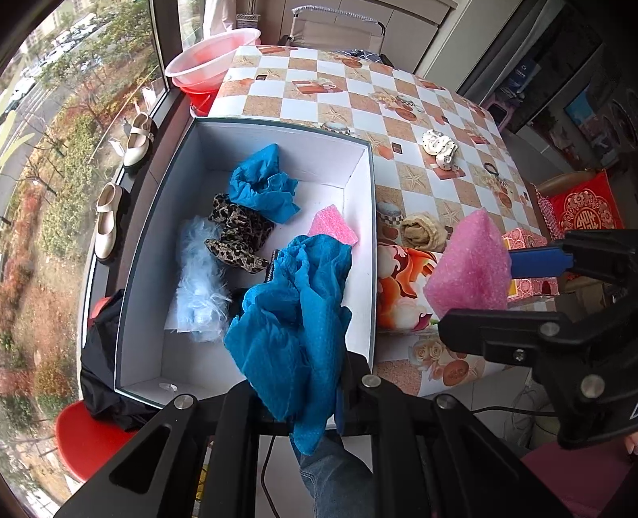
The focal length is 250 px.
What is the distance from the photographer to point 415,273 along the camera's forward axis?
0.25m

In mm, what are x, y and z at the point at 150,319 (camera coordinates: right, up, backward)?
(-163, -57, -193)

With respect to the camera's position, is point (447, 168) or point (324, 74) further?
point (324, 74)

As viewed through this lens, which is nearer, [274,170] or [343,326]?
[343,326]

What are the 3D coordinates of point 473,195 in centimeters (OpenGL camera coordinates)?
(30.7, 13.0, -41.3)

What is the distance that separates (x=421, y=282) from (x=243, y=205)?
0.20 metres

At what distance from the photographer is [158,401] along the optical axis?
13.5 centimetres

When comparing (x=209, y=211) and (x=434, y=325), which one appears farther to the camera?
(x=209, y=211)

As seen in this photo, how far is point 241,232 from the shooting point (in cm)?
24.4

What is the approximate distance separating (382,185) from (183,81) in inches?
33.92

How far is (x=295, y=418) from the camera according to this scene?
72mm

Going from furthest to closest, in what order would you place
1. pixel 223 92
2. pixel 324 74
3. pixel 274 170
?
1. pixel 324 74
2. pixel 223 92
3. pixel 274 170

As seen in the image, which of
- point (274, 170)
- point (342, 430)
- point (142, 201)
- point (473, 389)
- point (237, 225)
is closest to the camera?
point (342, 430)

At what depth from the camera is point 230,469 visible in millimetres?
39

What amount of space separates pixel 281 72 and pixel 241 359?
56.0 centimetres

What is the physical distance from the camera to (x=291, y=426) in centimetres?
6.7

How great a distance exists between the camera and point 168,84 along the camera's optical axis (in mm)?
784

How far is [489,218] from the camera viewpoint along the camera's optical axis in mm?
116

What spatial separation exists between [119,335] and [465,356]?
41.0cm

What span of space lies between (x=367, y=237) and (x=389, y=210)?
0.15 metres

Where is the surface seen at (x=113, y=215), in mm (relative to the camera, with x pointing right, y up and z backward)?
(-600, 137, -533)

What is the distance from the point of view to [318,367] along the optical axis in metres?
0.08

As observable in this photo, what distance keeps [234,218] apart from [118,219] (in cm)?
62.5
